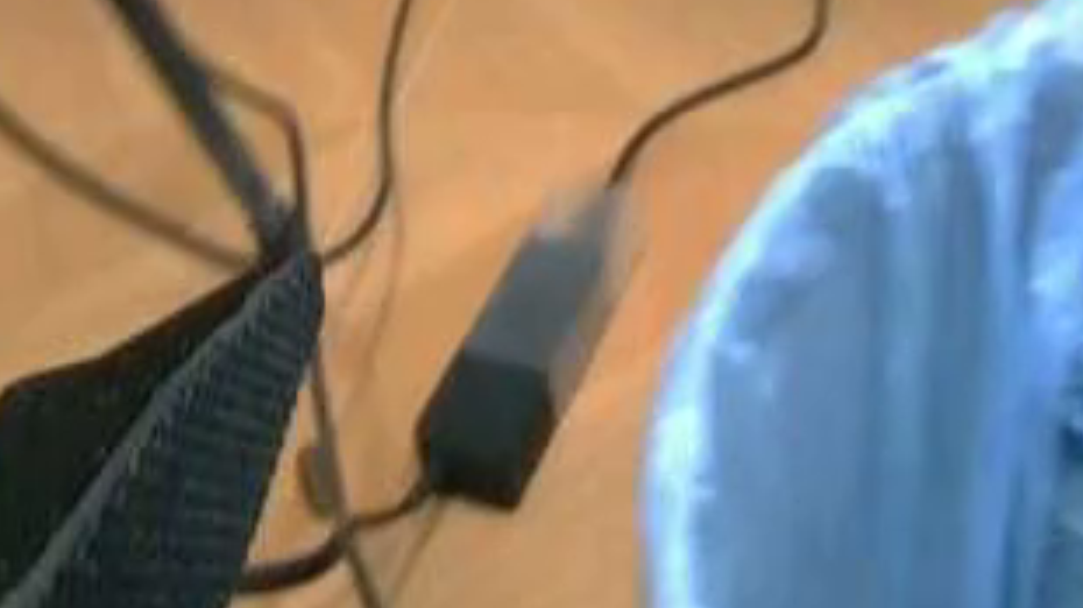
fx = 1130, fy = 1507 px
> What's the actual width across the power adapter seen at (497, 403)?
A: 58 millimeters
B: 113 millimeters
A
